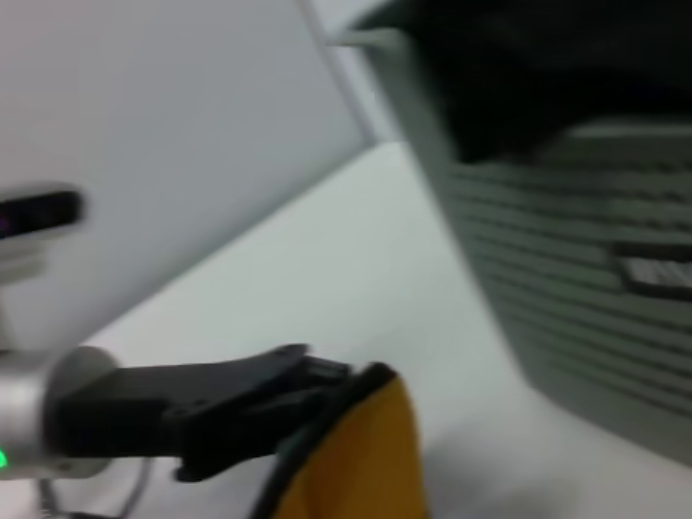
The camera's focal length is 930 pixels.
distance camera the spot at x=399, y=271
A) 282 cm B) 136 cm C) 65 cm
Answer: C
depth from camera for the spot at x=691, y=233
A) 59 cm B) 28 cm C) 124 cm
Answer: B
The spot at x=167, y=299 — depth?
A) 39 cm B) 57 cm C) 83 cm
Answer: C
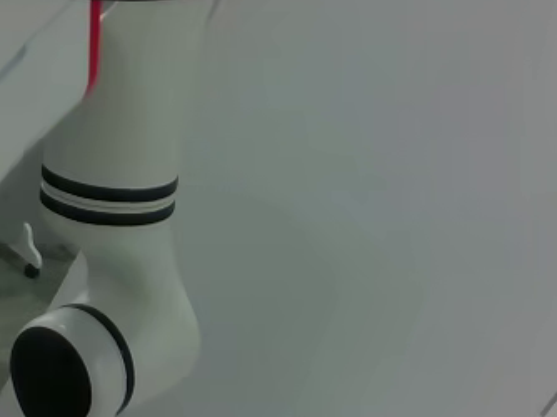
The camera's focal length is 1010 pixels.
distance camera the spot at x=316, y=60
A) 170 cm B) 351 cm C) 40 cm D) 82 cm
Answer: D
depth from camera for the spot at x=506, y=199
A) 28 cm B) 47 cm C) 79 cm D) 17 cm
Answer: C
The spot at x=265, y=377 — depth?
A) 47 cm B) 86 cm C) 26 cm
Answer: B
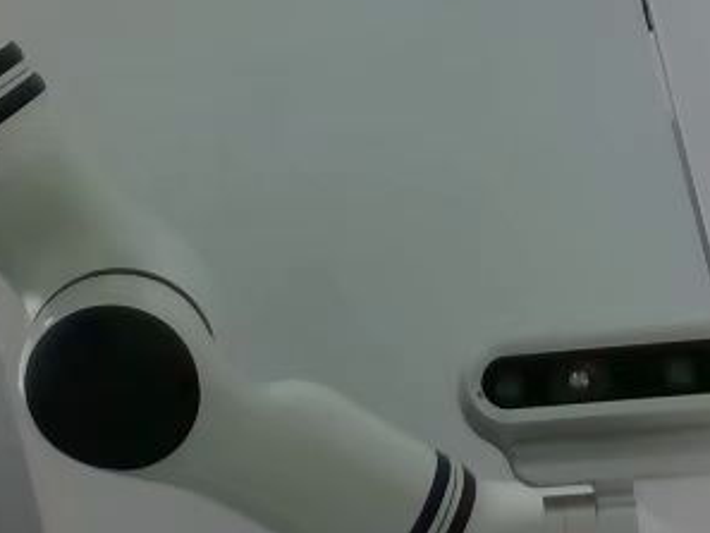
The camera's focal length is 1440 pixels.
distance camera the spot at x=151, y=524
A) 163 cm B) 41 cm C) 82 cm
Answer: C
depth from camera for the spot at x=378, y=507
A) 32 cm B) 50 cm C) 80 cm D) 127 cm
Answer: B
The spot at x=436, y=436 — depth?
A) 80 cm B) 50 cm C) 31 cm
Answer: A
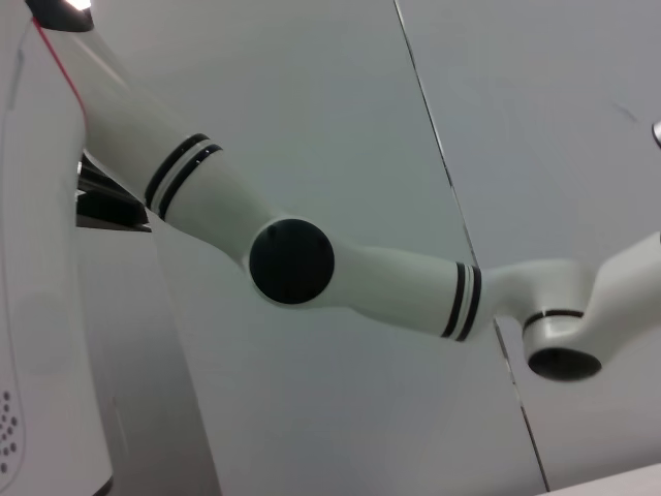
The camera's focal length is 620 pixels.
distance camera the spot at x=139, y=330
A) 520 cm B) 279 cm
Answer: B
depth from camera for the spot at x=398, y=297
A) 22 cm B) 44 cm
Answer: B
The spot at x=421, y=138 — depth?
A) 117 cm B) 82 cm
Answer: B
